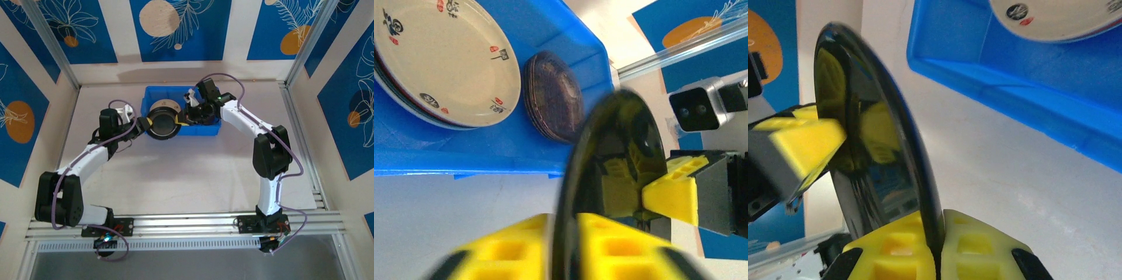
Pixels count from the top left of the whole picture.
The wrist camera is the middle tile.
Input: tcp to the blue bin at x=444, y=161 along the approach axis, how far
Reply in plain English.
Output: The forward offset of the blue bin at x=444, y=161 from the gripper's fingertips along the approach axis is 1.7in.
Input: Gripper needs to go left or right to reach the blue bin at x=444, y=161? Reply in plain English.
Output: To line up with the blue bin at x=444, y=161, the gripper must shift left.
